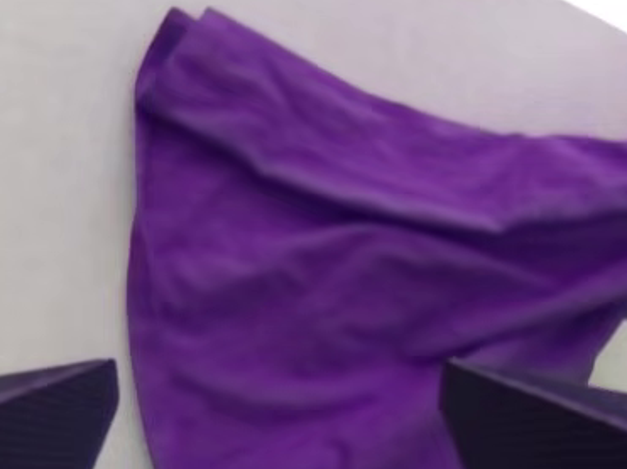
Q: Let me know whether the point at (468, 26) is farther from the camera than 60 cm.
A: No.
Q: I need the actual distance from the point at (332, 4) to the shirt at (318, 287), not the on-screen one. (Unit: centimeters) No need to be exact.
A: Roughly 18 cm.
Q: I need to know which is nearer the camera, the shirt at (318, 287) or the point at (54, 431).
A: The point at (54, 431).
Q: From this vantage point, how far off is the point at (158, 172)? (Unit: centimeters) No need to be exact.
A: Roughly 28 cm.
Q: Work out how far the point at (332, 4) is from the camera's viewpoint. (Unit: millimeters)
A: Roughly 347 mm.
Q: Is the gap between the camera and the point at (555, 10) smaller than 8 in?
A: No.
